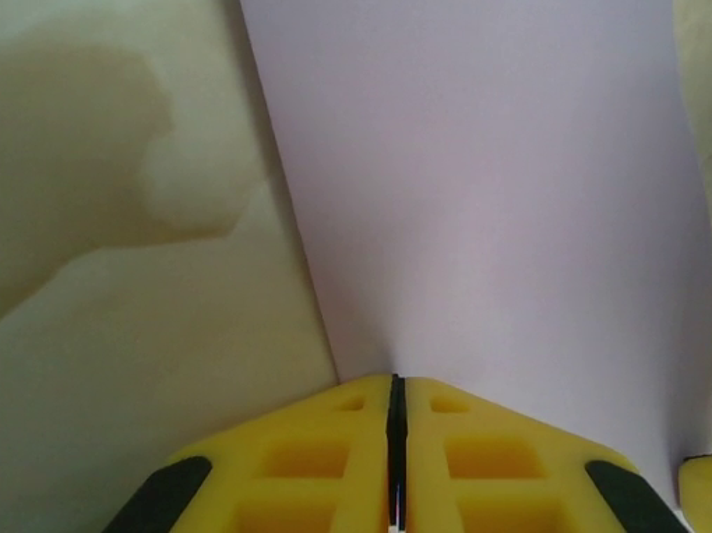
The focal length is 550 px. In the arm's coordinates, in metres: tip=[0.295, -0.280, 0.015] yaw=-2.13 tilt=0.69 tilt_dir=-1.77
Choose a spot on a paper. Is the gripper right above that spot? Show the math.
Paper: pixel (475, 141)
Going straight down, the gripper lands at: (392, 398)
Error right in the image ≈ 0.017 m
Error up in the image ≈ 0.043 m
Image right, in the arm's axes = (cos(yaw), sin(yaw)) = (cos(-2.13), sin(-2.13)) = (-0.531, -0.848)
Image up, in the arm's axes = (-sin(yaw), cos(yaw)) = (0.848, -0.531)
Move = error right · image right + error up · image up = 0.017 · (-0.531, -0.848) + 0.043 · (0.848, -0.531) = (0.027, -0.037) m
Target = tip + move = (0.295, -0.280) + (0.027, -0.037) = (0.322, -0.317) m
Distance to move = √(0.027² + (-0.037)²) = 0.046 m
Lined up (within 0.02 m)? 0.046 ≥ 0.02, so no
